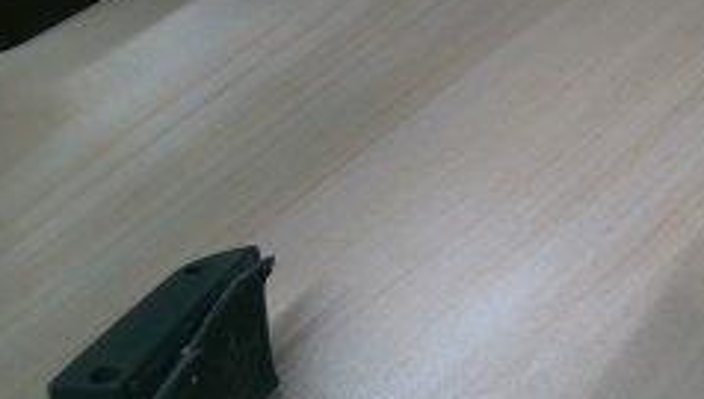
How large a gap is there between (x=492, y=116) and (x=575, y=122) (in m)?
0.017

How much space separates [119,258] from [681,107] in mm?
111

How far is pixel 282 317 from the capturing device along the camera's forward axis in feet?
0.364

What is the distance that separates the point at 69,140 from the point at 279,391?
0.069 metres

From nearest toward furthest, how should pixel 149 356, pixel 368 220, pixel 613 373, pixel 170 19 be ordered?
1. pixel 149 356
2. pixel 613 373
3. pixel 368 220
4. pixel 170 19

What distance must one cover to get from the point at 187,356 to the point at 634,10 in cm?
12.1

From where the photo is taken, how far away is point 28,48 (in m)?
0.152

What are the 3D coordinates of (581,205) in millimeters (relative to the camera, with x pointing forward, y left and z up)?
(114, -42, -1)

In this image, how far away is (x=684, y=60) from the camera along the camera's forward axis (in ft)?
0.424

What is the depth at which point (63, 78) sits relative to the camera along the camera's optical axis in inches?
5.76

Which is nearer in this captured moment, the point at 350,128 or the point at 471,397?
the point at 471,397

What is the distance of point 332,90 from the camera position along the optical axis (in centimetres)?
13.6

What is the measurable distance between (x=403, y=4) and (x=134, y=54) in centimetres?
5.9

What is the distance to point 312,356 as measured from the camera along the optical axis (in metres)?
0.106

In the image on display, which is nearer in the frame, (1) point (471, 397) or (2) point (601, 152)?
(1) point (471, 397)

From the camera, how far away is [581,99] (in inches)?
5.01

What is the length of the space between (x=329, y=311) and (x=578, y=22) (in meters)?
0.085

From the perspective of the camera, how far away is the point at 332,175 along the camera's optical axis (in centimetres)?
12.5

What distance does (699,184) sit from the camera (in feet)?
0.370

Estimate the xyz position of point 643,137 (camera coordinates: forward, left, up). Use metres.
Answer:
(0.120, -0.057, 0.012)

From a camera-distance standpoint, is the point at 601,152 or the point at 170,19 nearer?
the point at 601,152

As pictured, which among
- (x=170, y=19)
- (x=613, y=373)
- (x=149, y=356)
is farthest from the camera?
(x=170, y=19)

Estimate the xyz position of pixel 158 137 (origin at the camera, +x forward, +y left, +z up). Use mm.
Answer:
(135, 37, 12)
